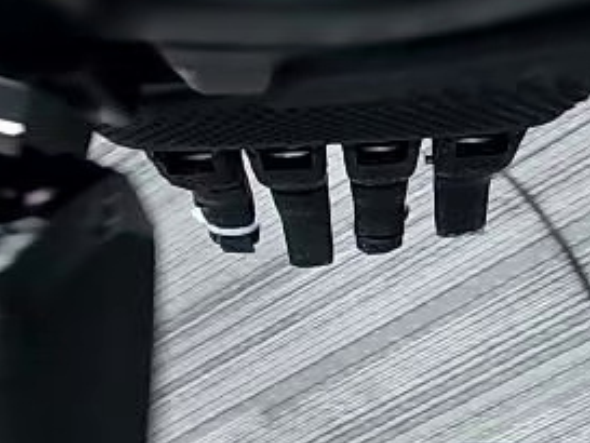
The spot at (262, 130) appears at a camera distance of 7.7 centimeters.
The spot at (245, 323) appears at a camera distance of 66.0 centimeters.
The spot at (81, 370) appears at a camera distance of 8.3 centimeters.
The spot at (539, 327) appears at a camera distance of 57.4 centimeters.
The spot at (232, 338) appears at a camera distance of 66.1 centimeters.
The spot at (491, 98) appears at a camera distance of 7.3 centimeters.
